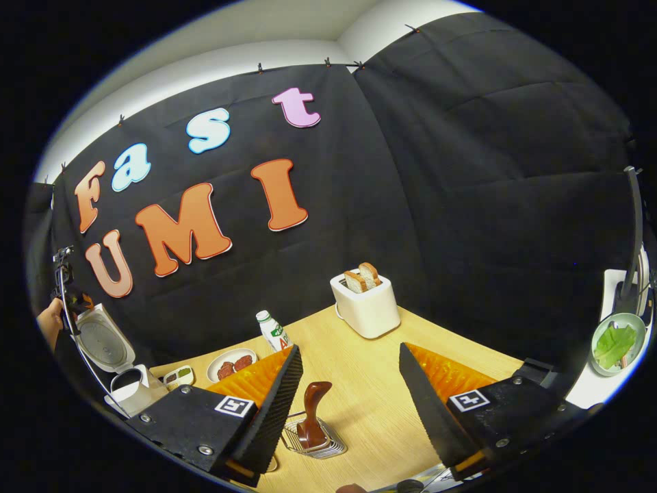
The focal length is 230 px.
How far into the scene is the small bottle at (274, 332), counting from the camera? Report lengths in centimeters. about 51.5 centimeters
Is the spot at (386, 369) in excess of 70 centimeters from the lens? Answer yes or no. no
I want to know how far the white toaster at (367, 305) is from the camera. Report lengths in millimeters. about 491 millimeters
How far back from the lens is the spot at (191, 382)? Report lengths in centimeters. about 49.7 centimeters
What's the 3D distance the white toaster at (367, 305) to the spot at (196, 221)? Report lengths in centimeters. about 68.0 centimeters
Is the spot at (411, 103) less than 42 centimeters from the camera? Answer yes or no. no
